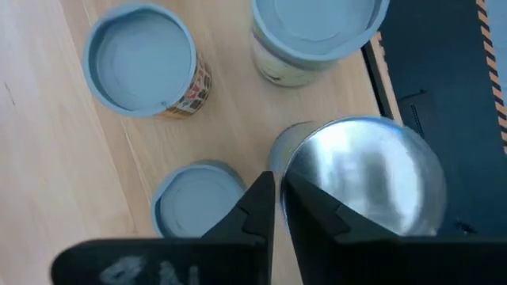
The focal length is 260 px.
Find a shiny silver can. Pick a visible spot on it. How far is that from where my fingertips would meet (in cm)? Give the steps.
Where the fingertips would meet: at (277, 184), depth ~ 10.9 cm
Shiny silver can: at (357, 178), depth ~ 10.7 cm
Ahead = object depth - fingertip depth = 10.7 - 10.9 = -0.2 cm
Right of the fingertips ~ 3.3 cm
Down from the fingertips ~ -0.3 cm
Distance = sqrt(ahead**2 + right**2 + down**2) = sqrt((-0.2)**2 + 3.3**2 + (-0.3)**2) = 3.3 cm
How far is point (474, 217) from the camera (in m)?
1.092
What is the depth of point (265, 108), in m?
0.203
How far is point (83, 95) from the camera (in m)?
0.245
